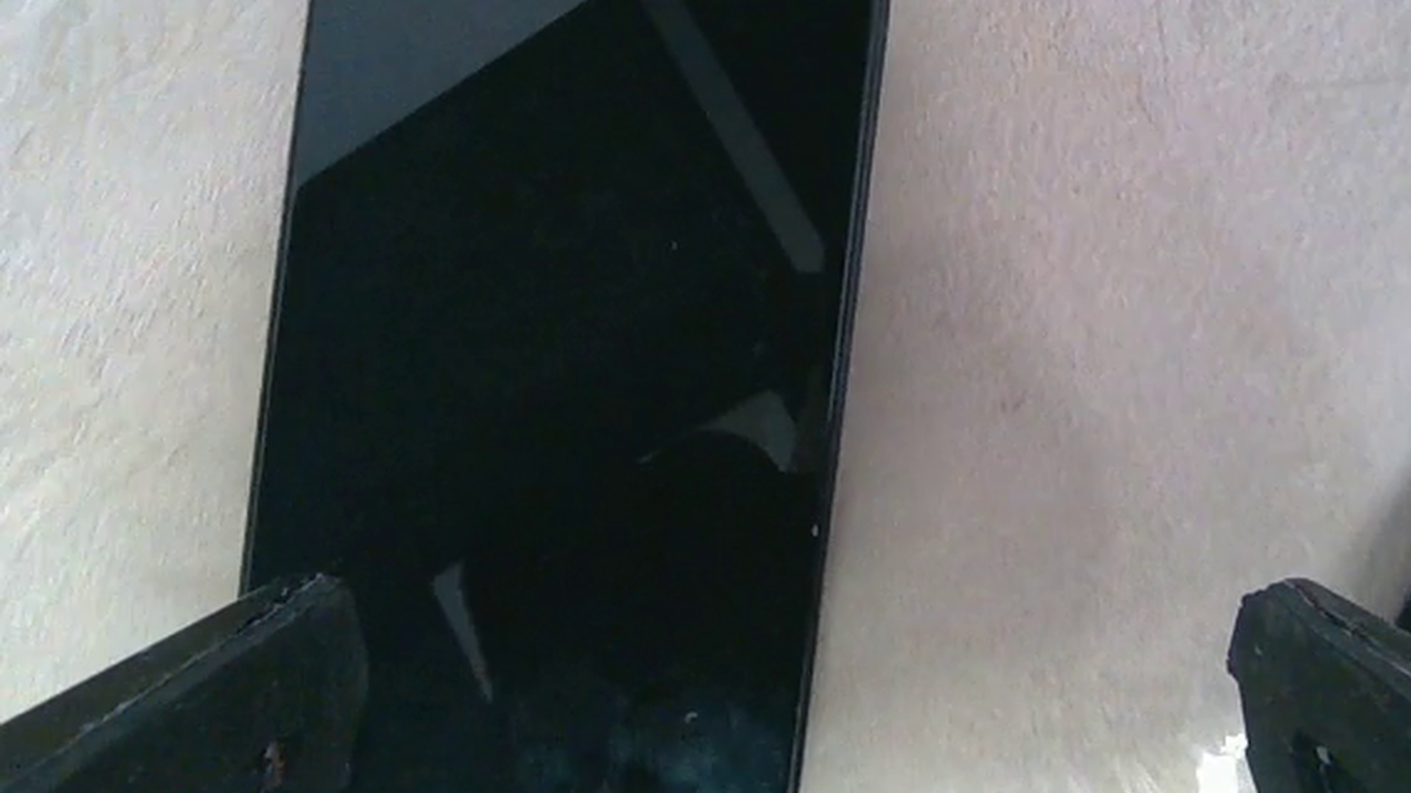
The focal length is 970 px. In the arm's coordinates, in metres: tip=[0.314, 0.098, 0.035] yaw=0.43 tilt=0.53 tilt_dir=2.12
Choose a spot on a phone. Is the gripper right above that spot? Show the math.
Phone: at (589, 97)
Where the gripper would land: (809, 596)
Offset right in the picture ≈ -0.027 m
Offset up in the picture ≈ 0.060 m
Picture right, in the arm's axes = (cos(yaw), sin(yaw)) = (cos(0.43), sin(0.43)) = (0.909, 0.417)
Picture up, in the arm's axes = (-sin(yaw), cos(yaw)) = (-0.417, 0.909)
Move = offset right · picture right + offset up · picture up = -0.027 · (0.909, 0.417) + 0.060 · (-0.417, 0.909) = (-0.050, 0.043) m
New position = tip + move = (0.314, 0.098) + (-0.050, 0.043) = (0.264, 0.141) m
Distance to move = √((-0.050)² + 0.043²) = 0.066 m
Lined up (within 0.02 m)? 0.066 ≥ 0.02, so no
